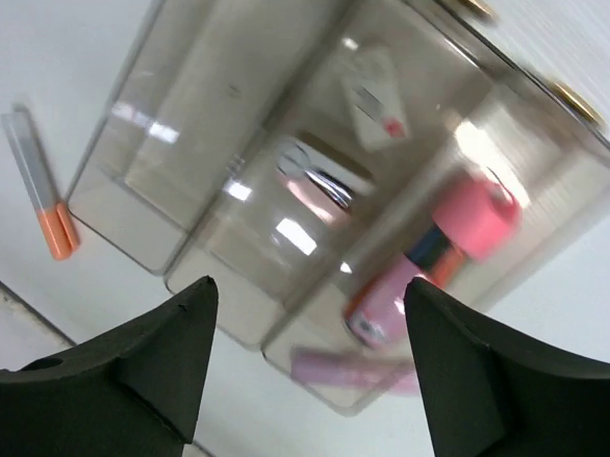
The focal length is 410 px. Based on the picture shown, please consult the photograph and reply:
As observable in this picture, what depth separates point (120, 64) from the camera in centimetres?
28.1

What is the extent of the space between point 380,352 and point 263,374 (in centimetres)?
10.6

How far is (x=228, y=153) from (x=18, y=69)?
165 millimetres

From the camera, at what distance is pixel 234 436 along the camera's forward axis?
39.7 centimetres

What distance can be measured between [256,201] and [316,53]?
0.109m

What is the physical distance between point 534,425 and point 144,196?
0.999 ft

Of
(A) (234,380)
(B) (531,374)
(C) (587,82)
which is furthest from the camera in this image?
(A) (234,380)

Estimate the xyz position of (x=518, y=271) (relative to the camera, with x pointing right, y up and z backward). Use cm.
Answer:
(14.8, -3.0, -27.7)

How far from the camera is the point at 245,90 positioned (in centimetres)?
27.0

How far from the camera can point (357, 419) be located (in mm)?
357

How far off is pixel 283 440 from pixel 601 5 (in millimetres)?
407

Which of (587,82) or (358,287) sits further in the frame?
(358,287)

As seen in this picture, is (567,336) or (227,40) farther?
(567,336)

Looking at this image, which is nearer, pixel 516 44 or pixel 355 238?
pixel 516 44

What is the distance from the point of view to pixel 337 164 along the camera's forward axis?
0.817 feet

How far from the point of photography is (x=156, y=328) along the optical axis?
0.095 m

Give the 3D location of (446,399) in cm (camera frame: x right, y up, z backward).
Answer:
(3.6, -4.3, -10.3)

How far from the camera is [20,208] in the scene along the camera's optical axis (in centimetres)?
34.5

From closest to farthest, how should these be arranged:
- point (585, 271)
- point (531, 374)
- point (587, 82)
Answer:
point (531, 374), point (587, 82), point (585, 271)

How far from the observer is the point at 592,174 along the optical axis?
0.243m

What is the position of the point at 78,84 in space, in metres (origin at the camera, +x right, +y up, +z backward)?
(-0.161, 0.102, -0.293)

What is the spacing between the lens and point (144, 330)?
0.095 metres

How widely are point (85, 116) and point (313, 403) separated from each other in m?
0.296
